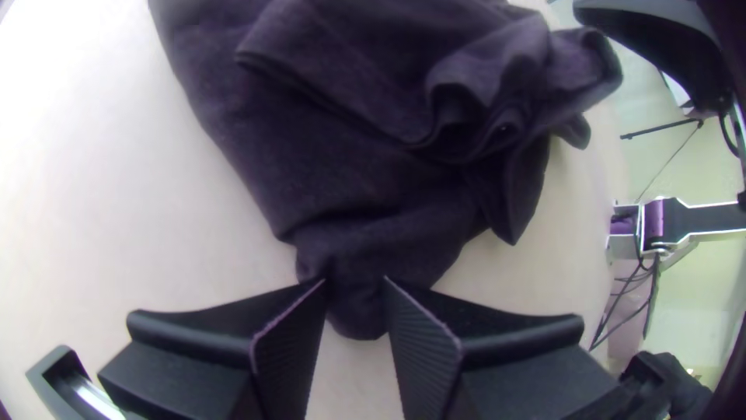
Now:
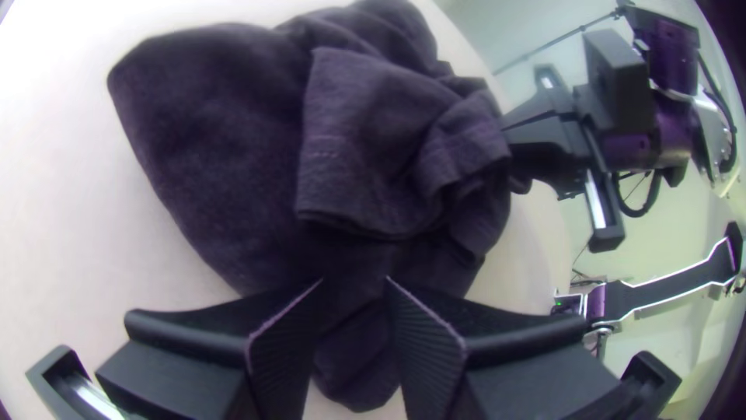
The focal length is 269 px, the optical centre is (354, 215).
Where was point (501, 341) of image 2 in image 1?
on the gripper
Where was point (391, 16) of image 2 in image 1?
out of view
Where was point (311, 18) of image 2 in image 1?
out of view
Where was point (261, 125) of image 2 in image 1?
out of view
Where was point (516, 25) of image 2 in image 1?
out of view
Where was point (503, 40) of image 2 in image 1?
out of view
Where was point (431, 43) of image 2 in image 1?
out of view
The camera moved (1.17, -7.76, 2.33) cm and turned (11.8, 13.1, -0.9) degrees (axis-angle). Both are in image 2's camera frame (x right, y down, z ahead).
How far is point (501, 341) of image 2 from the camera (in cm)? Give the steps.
In image 1: it moves with the camera, so can't triangulate
Estimated depth ≈ 3.7 cm
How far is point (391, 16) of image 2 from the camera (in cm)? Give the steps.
In image 1: out of view, so can't triangulate
Estimated depth ≈ 16.8 cm
